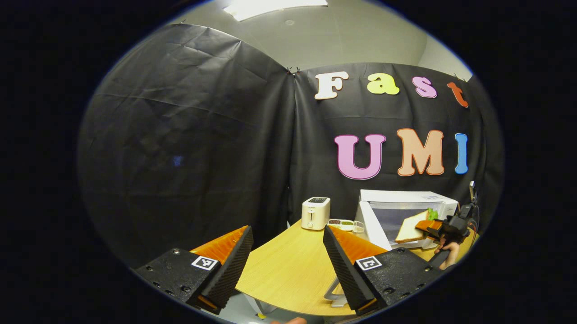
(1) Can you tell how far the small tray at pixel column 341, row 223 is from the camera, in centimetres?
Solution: 67.5 centimetres
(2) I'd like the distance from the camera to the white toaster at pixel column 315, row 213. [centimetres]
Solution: 63.9 centimetres
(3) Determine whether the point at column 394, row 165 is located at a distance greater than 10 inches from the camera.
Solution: Yes
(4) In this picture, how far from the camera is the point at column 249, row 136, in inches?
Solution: 26.1 inches
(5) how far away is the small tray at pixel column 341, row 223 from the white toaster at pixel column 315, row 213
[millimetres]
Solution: 187 millimetres
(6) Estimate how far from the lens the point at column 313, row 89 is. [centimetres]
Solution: 96.5 centimetres
